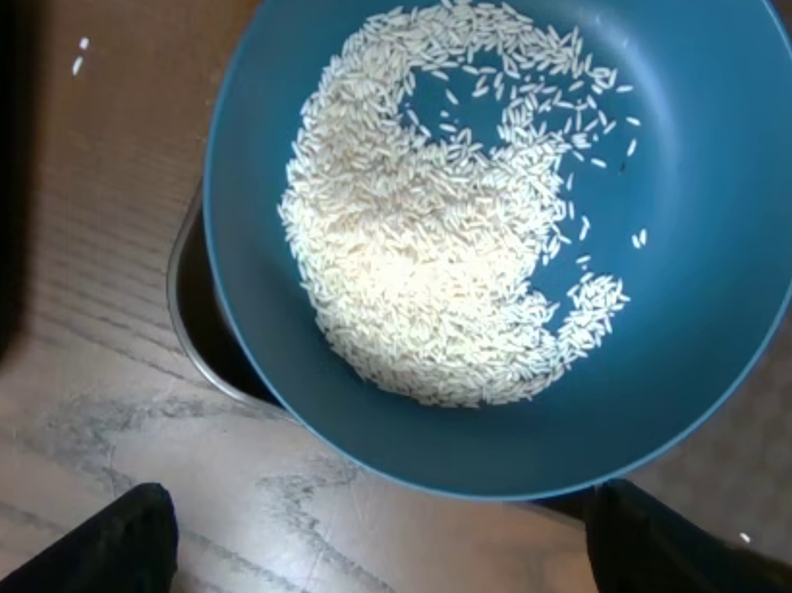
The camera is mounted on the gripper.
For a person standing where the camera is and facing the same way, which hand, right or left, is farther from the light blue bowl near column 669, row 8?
Left
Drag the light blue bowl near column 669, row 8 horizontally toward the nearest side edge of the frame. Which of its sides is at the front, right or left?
Right
